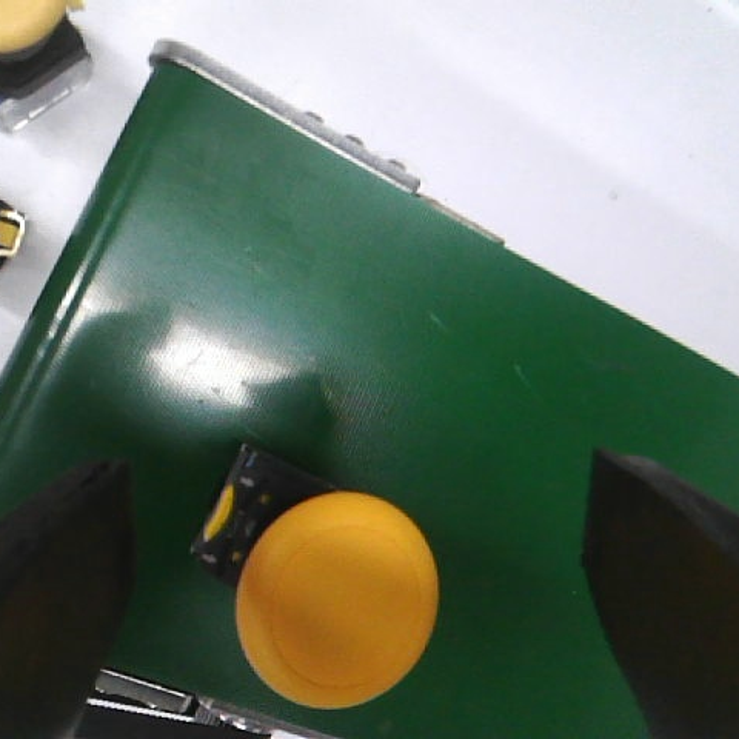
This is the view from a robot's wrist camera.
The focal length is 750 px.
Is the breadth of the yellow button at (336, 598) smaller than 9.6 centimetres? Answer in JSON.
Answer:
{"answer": true}
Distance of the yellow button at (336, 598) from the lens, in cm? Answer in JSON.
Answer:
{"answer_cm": 14.6}
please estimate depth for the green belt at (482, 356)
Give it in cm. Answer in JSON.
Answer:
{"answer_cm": 22.6}
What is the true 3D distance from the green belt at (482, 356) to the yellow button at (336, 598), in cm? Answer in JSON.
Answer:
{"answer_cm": 10.0}
